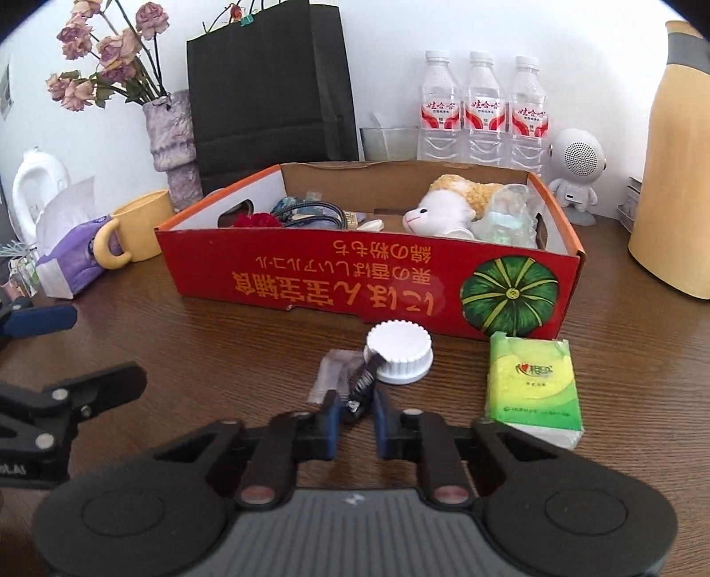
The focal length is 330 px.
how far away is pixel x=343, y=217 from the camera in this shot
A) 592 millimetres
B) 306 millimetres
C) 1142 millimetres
B

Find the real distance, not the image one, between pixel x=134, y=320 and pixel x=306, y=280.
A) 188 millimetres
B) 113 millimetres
A

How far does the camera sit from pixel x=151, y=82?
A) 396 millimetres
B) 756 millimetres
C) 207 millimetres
A

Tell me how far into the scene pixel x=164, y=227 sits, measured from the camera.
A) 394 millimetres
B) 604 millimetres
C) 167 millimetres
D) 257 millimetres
D

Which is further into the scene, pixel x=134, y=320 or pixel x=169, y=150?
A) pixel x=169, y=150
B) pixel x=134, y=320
A

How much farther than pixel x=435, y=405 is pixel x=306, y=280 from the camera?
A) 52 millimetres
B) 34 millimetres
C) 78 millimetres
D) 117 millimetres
A

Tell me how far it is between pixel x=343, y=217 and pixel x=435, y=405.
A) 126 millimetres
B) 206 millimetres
B

